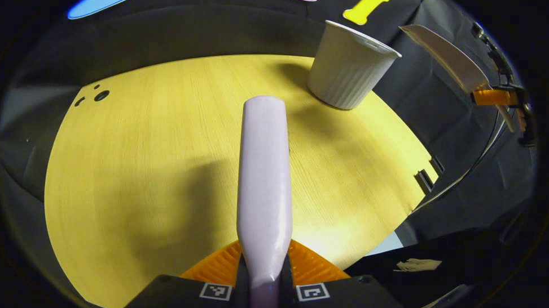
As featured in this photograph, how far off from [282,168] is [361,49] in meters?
0.325

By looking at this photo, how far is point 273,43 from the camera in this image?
45.7cm

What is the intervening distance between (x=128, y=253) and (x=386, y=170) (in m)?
0.487

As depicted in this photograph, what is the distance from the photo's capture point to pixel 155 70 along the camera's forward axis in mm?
369

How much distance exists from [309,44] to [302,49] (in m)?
0.035

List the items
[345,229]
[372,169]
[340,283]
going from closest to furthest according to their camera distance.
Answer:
[340,283] < [345,229] < [372,169]

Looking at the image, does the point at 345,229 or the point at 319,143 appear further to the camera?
the point at 319,143

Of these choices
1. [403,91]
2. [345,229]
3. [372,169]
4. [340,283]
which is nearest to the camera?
[340,283]

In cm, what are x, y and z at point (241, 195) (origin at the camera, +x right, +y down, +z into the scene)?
(-2.1, 2.9, 10.9)

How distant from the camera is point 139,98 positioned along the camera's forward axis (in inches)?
11.89

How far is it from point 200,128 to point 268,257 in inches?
10.38

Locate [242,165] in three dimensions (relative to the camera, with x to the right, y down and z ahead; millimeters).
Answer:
(-21, 9, 118)

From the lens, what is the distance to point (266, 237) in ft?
0.311

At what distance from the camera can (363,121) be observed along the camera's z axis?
1.330 feet

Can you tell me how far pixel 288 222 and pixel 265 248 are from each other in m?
0.023

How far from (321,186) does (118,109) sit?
0.449 meters

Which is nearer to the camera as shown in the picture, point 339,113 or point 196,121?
point 196,121

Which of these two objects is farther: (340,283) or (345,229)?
(345,229)

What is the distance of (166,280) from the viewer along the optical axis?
0.056 metres

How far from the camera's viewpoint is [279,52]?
51.4 cm

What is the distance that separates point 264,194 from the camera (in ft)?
0.354

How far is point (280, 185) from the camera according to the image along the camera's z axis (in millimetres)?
112

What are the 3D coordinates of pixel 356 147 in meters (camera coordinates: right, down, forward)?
(0.169, -0.015, 0.345)
